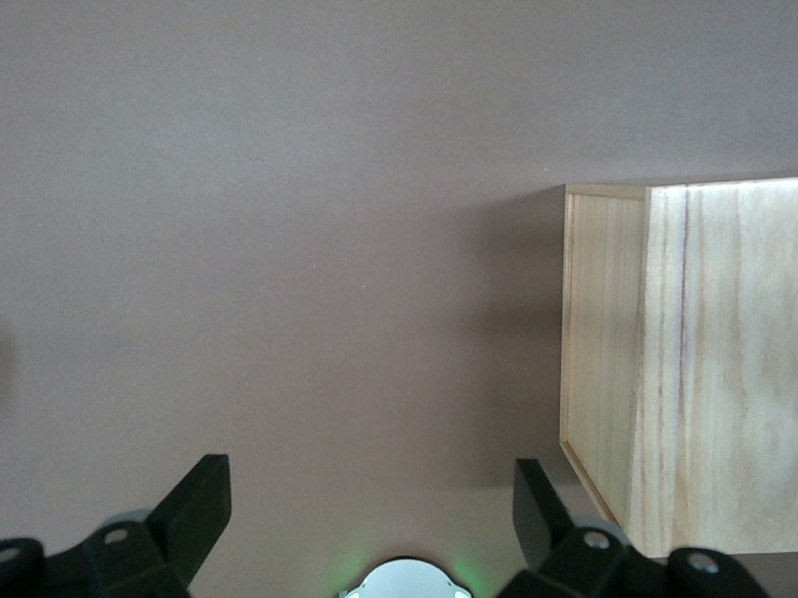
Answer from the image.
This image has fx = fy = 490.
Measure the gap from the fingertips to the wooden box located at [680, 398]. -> Approx. 35.1 cm.
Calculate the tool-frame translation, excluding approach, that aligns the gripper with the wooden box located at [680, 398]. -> Right 24.8 cm, down 4.0 cm.
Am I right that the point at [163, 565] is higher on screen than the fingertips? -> No.
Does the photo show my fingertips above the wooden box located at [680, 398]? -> No.
